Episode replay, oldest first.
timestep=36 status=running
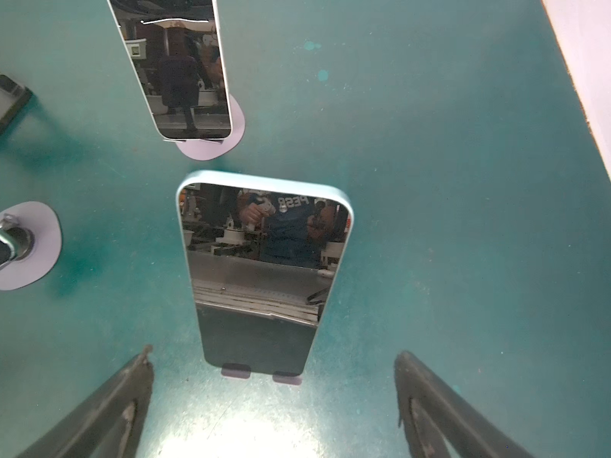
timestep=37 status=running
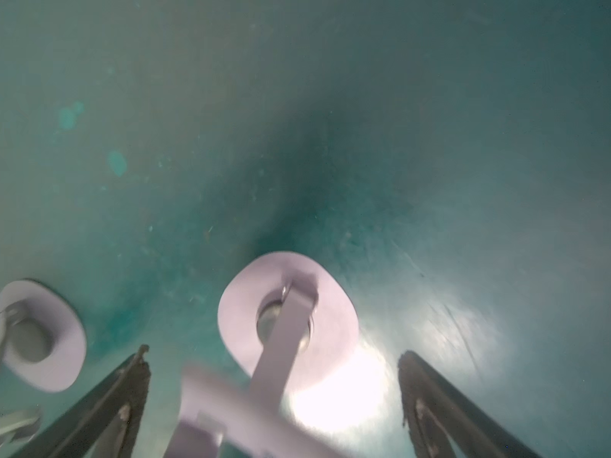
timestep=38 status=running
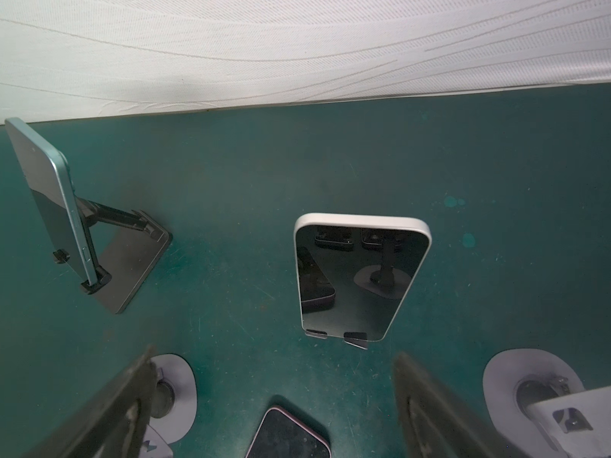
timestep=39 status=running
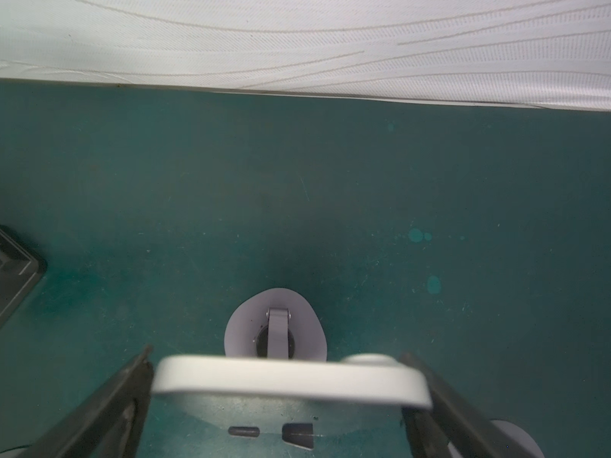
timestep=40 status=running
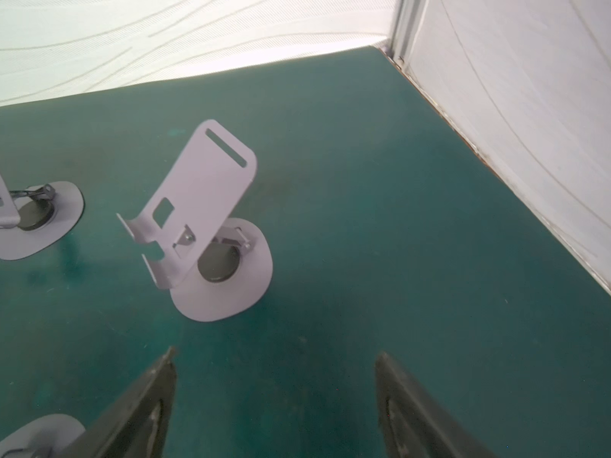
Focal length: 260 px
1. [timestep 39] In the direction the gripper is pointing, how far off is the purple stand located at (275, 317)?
Something like 93 millimetres.
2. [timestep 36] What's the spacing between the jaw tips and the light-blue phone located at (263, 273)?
About 38 millimetres from the light-blue phone located at (263, 273).
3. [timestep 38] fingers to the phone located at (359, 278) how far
90 millimetres.
